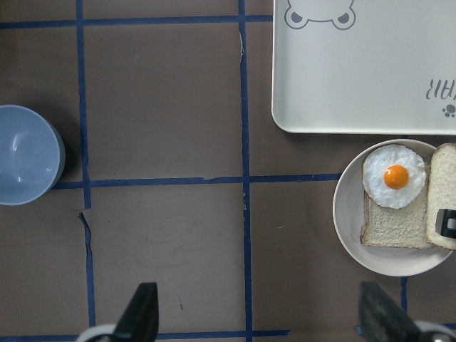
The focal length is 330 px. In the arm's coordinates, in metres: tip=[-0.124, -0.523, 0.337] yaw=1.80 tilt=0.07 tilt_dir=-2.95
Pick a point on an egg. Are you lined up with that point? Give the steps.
Egg: pixel (393, 169)
Going straight down, the gripper lands at: (237, 201)
Offset right in the image ≈ 0.220 m
Offset up in the image ≈ 0.048 m
Image right, in the arm's axes = (cos(yaw), sin(yaw)) = (cos(1.80), sin(1.80)) = (-0.227, 0.974)
Image up, in the arm's axes = (-sin(yaw), cos(yaw)) = (-0.974, -0.227)
Move = offset right × image right + offset up × image up = 0.220 × (-0.227, 0.974) + 0.048 × (-0.974, -0.227) = (-0.097, 0.203) m
New position = tip + move = (-0.124, -0.523) + (-0.097, 0.203) = (-0.221, -0.320) m
Length of the move = √((-0.097)² + 0.203²) = 0.225 m
Lined up (within 0.02 m)? 0.225 ≥ 0.02, so no
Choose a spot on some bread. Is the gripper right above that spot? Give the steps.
Bread: pixel (388, 227)
Going straight down, the gripper lands at: (237, 201)
Offset right in the image ≈ 0.221 m
Offset up in the image ≈ -0.038 m
Image right, in the arm's axes = (cos(yaw), sin(yaw)) = (cos(1.80), sin(1.80)) = (-0.227, 0.974)
Image up, in the arm's axes = (-sin(yaw), cos(yaw)) = (-0.974, -0.227)
Move = offset right × image right + offset up × image up = 0.221 × (-0.227, 0.974) + (-0.038) × (-0.974, -0.227) = (-0.013, 0.224) m
New position = tip + move = (-0.124, -0.523) + (-0.013, 0.224) = (-0.137, -0.299) m
Length of the move = √((-0.013)² + 0.224²) = 0.224 m
Lined up (within 0.02 m)? 0.224 ≥ 0.02, so no
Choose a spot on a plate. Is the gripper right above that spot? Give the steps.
Plate: pixel (395, 261)
Going straight down, the gripper lands at: (237, 201)
Offset right in the image ≈ 0.235 m
Offset up in the image ≈ -0.092 m
Image right, in the arm's axes = (cos(yaw), sin(yaw)) = (cos(1.80), sin(1.80)) = (-0.227, 0.974)
Image up, in the arm's axes = (-sin(yaw), cos(yaw)) = (-0.974, -0.227)
Move = offset right × image right + offset up × image up = 0.235 × (-0.227, 0.974) + (-0.092) × (-0.974, -0.227) = (0.036, 0.250) m
New position = tip + move = (-0.124, -0.523) + (0.036, 0.250) = (-0.088, -0.273) m
Length of the move = √(0.036² + 0.250²) = 0.253 m
Lined up (within 0.02 m)? 0.253 ≥ 0.02, so no
